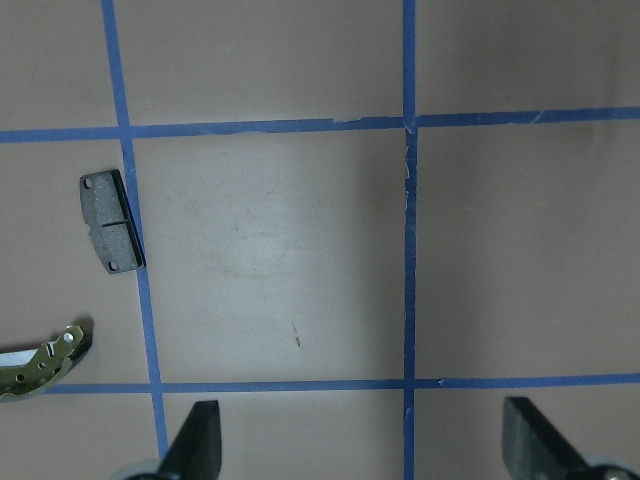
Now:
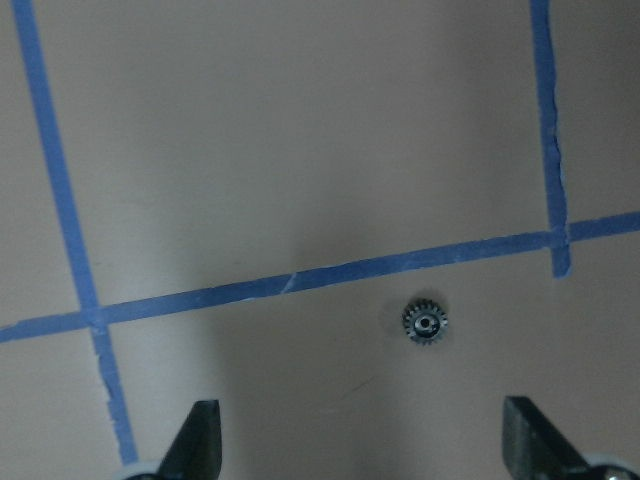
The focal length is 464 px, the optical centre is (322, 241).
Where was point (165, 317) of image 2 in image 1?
[454, 128]
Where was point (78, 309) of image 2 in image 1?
[402, 115]
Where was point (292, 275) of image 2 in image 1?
[540, 112]
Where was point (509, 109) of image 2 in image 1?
out of view
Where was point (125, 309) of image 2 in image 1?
[430, 119]
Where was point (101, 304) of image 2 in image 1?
[416, 114]
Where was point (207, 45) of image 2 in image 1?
out of view
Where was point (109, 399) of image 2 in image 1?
[405, 177]
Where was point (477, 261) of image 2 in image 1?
out of view
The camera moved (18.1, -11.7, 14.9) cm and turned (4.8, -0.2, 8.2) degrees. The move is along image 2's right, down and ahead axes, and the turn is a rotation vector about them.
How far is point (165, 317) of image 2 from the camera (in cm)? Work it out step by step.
Same point in image 1: (454, 128)
Lens distortion: small
With the camera's turn undone = (454, 128) rotated by (-4.8, 0.2, -8.2) degrees = (439, 151)
Parallax in x = 439 − 165 = 274 px
Pixels from centre = 439 − 322 = 117 px
Depth = (focal length × move right − pixels from centre × move ahead) / parallax = (464 × 18.1 − 117 × 14.9) / 274 = (8398.4 − 1743.3) / 274 = 6655.1 / 274 = 24.3 cm
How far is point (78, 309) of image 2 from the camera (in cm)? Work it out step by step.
Same point in image 1: (402, 115)
Lens distortion: small
With the camera's turn undone = (402, 115) rotated by (-4.8, 0.2, -8.2) degrees = (386, 146)
Parallax in x = 386 − 78 = 308 px
Pixels from centre = 386 − 322 = 64 px
Depth = (focal length × move right − pixels from centre × move ahead) / parallax = (464 × 18.1 − 64 × 14.9) / 308 = (8398.4 − 953.6) / 308 = 7444.8 / 308 = 24.2 cm
